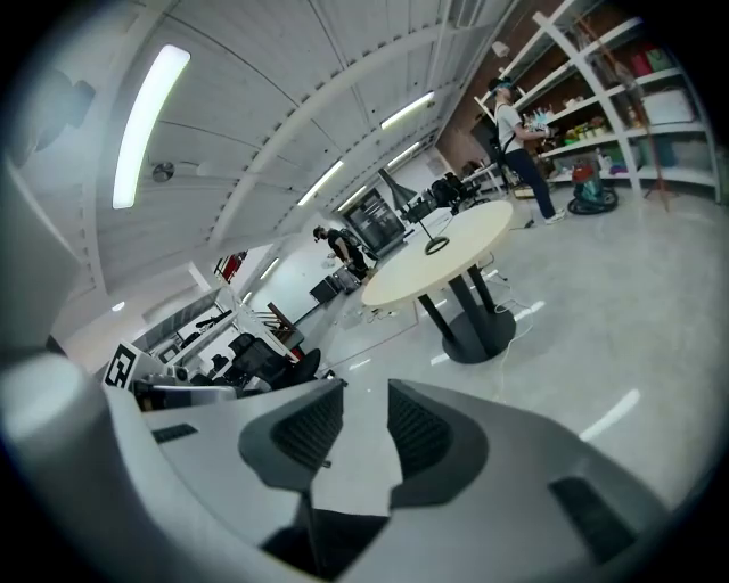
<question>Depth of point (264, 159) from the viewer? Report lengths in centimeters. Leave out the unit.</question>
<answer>169</answer>
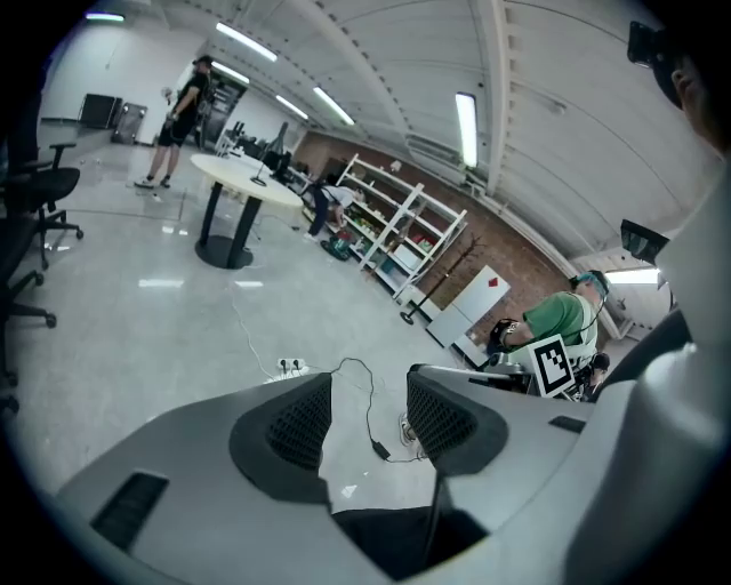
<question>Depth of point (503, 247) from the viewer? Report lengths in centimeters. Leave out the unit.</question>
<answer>271</answer>
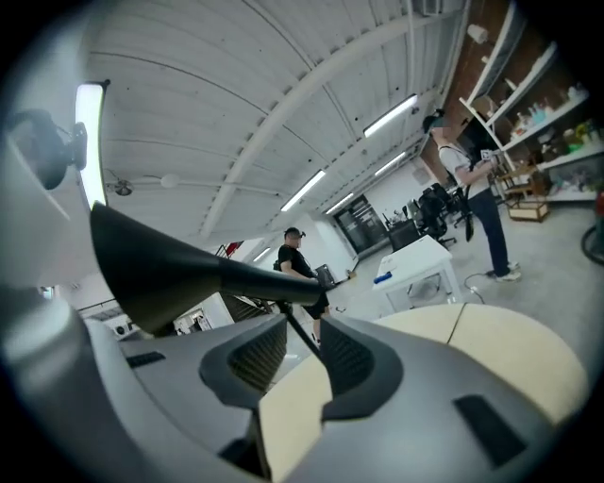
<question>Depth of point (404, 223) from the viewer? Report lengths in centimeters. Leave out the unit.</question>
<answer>192</answer>
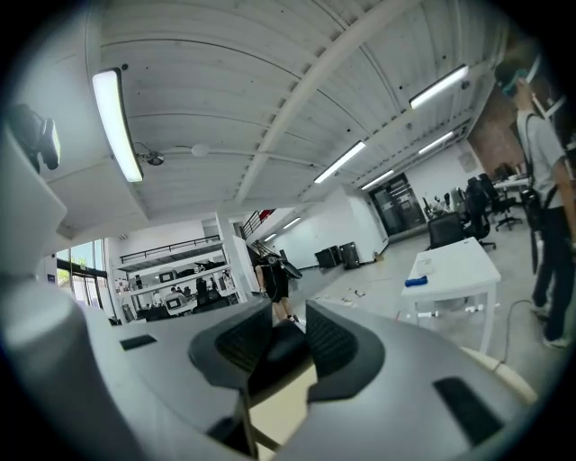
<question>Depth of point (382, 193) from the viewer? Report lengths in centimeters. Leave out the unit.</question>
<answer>478</answer>
